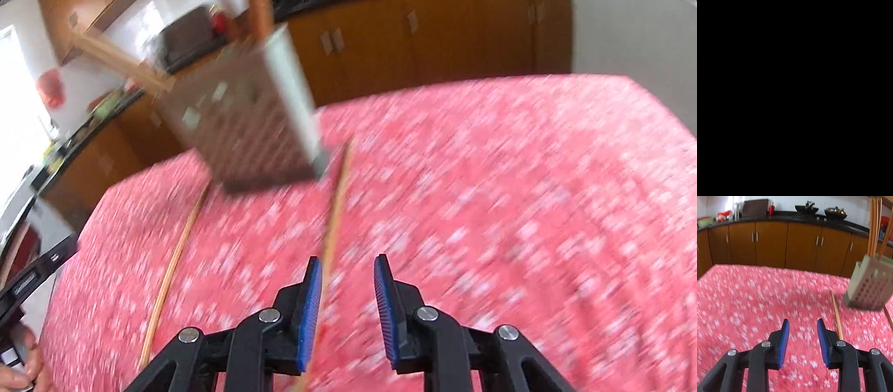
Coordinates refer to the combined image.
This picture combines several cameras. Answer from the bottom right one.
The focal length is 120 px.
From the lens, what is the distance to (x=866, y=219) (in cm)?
140.5

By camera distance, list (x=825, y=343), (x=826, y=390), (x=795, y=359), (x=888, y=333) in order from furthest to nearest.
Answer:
1. (x=888, y=333)
2. (x=795, y=359)
3. (x=826, y=390)
4. (x=825, y=343)

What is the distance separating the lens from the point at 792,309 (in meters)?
0.261

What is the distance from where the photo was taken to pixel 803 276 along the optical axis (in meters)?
0.376

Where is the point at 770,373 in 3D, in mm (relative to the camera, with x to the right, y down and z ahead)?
(-41, 125, 147)

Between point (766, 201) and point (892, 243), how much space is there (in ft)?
6.842

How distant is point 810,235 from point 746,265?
0.924 m

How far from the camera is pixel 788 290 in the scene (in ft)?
1.032

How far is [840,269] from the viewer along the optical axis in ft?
4.818

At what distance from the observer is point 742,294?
11.08 inches

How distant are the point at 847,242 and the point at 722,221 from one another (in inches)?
74.25

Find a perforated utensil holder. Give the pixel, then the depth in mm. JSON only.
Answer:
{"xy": [873, 286], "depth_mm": 229}

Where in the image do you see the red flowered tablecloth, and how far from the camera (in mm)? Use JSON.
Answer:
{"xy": [738, 312], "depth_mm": 236}

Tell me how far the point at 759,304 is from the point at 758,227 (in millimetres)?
1235

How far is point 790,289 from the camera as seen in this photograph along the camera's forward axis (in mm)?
318

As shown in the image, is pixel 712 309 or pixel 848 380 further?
pixel 712 309

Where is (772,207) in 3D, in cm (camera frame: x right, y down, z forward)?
(-36.3, -129.4, 136.1)

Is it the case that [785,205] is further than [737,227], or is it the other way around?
[785,205]

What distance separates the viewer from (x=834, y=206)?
1.364 m
